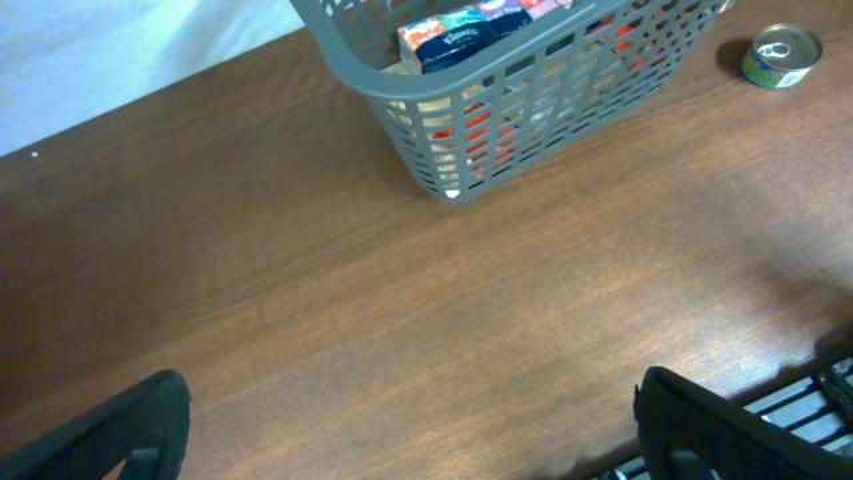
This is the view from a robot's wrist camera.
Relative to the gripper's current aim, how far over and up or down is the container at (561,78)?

11.5cm to the right / 3.4cm up

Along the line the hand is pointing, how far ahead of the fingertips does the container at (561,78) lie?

32.4cm

